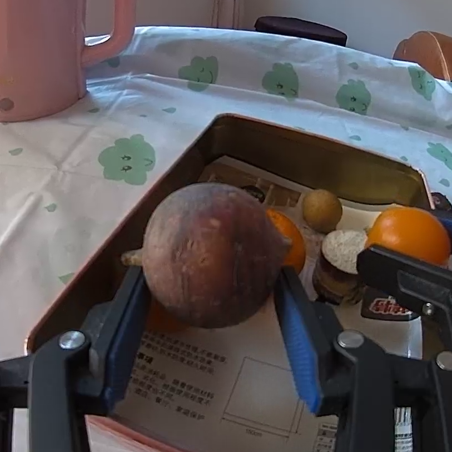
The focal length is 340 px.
Question: Give your best guess for how wide the round brown fruit near 213,254 is.
Answer: Approx. 0.045 m

Question: Guess how far the round brown fruit near 213,254 is from the lens.
Answer: Approx. 0.094 m

